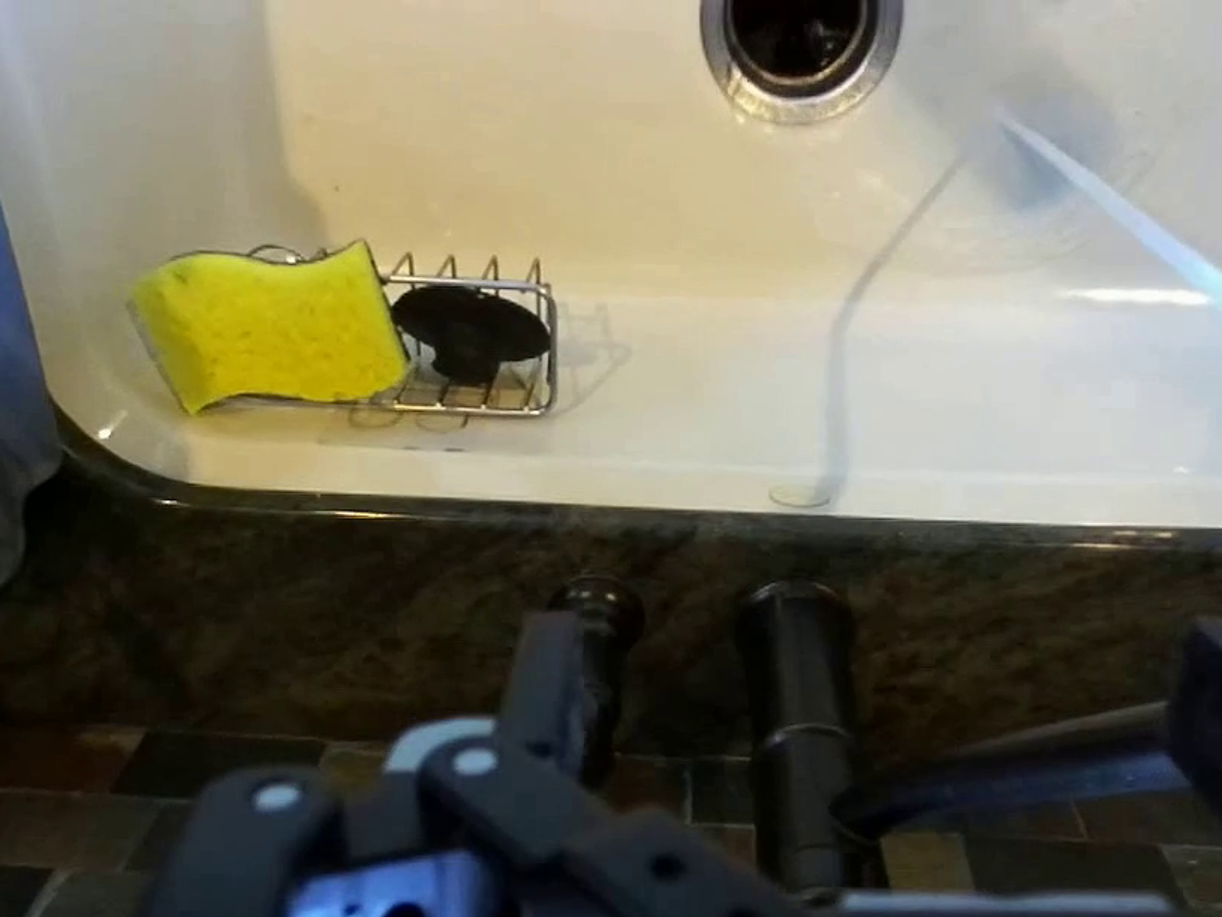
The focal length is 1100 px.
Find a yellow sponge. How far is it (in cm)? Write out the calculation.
Pixel: (259, 327)
Edge pixels: (145, 337), (390, 316)
Span in pixels = √((390 - 145)² + (337 - 316)²) = 246 px
Actual span ≈ 12.0 cm
Distance from the camera = focal length × actual span / span in pixels = 1100 × 12.0 / 246 = 53.7 cm
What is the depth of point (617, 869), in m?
0.09
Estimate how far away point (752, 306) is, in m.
0.69
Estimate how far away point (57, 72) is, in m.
0.49
